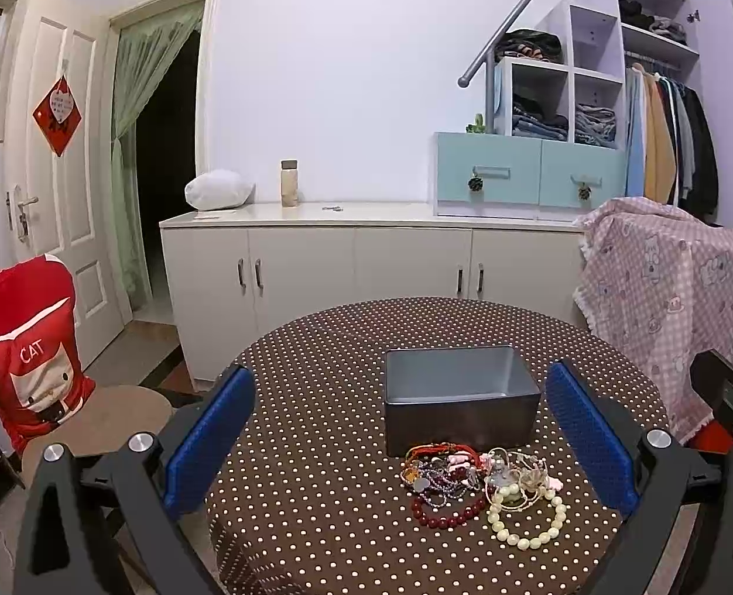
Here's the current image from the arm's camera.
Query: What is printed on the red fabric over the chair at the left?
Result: A cartoon cat face and the word "CAT"
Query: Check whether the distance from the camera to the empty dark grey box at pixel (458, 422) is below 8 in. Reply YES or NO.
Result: NO.
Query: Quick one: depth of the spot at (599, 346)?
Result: 18.1 in.
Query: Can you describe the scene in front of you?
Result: I'm facing a round table with an open metal box on it and a pile of beaded bracelets in front of the box. Behind the table is a row of low white cabinets, with light blue drawers and shelves of folded and hanging clothes on the right. On the left there's a white door, a doorway with a green curtain and a chair with a red cover.
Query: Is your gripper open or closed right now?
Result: My gripper is open, with its two blue pads spread wide apart.
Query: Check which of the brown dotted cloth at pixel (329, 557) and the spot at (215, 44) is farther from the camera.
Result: The spot at (215, 44).
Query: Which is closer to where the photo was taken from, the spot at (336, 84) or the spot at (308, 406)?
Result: The spot at (308, 406).
